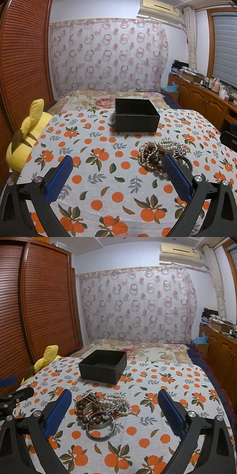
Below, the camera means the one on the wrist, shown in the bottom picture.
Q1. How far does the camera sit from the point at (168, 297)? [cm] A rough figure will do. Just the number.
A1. 174

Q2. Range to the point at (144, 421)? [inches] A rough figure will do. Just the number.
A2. 8

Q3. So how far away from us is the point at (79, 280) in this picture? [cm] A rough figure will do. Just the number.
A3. 196

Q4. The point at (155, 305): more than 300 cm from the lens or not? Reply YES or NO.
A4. NO

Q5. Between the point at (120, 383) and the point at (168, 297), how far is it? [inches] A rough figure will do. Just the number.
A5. 81

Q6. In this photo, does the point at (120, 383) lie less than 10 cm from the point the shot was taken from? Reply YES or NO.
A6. NO

